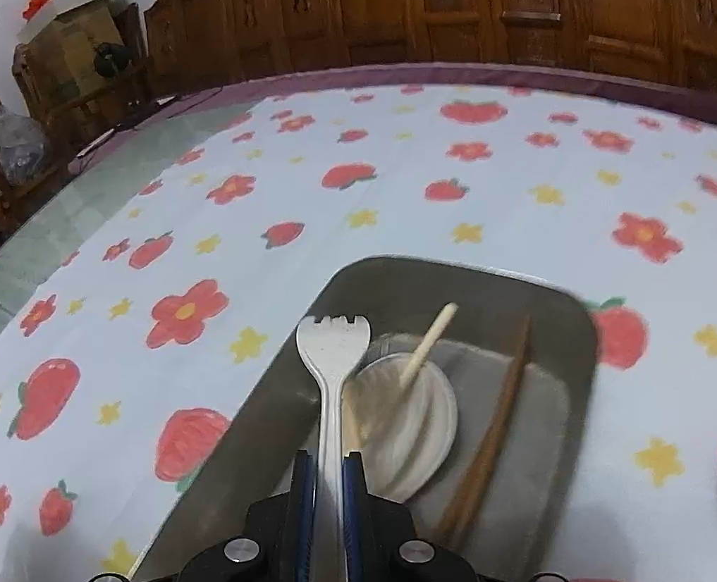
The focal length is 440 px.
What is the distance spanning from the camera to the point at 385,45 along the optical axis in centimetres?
116.8

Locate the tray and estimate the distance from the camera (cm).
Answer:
(577,392), 17.8 cm

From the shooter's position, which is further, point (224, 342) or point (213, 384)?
point (224, 342)

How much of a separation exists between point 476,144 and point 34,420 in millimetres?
462

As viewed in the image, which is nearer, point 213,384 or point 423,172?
point 213,384

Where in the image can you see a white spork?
(331, 350)

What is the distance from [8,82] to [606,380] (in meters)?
2.389

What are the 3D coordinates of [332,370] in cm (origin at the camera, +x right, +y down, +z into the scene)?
(-0.8, 2.6, 14.0)

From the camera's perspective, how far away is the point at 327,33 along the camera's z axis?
122.8 cm

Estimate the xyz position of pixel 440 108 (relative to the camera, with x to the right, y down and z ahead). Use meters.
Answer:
(0.103, -0.231, 0.504)

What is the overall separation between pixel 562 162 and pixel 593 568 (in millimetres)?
338

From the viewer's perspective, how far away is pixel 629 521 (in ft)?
0.461

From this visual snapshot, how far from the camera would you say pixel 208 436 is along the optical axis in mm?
217

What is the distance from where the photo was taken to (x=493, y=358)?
213 millimetres

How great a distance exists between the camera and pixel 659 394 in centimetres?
18.0

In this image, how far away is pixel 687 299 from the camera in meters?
0.220

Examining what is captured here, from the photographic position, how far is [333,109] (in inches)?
22.61

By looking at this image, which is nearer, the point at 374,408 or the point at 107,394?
the point at 374,408

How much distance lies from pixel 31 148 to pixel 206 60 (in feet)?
2.648
